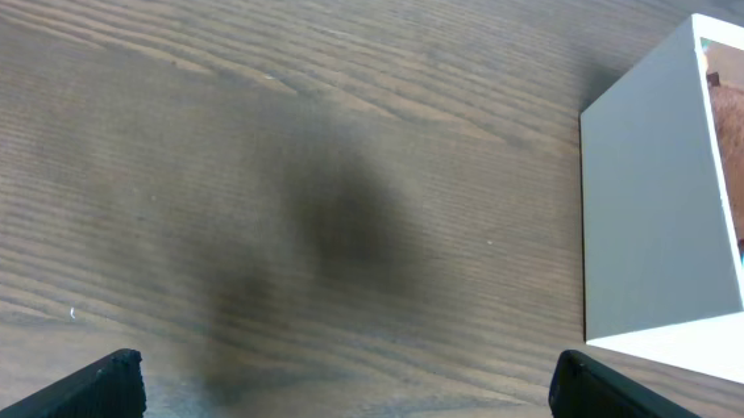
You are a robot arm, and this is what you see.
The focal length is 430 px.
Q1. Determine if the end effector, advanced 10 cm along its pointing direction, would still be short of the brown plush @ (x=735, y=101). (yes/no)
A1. yes

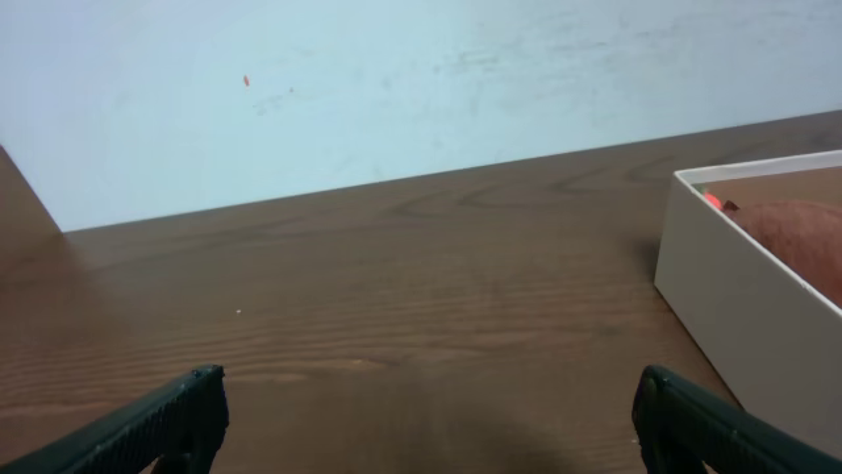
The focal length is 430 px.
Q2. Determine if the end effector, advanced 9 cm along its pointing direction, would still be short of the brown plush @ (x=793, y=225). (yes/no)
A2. yes

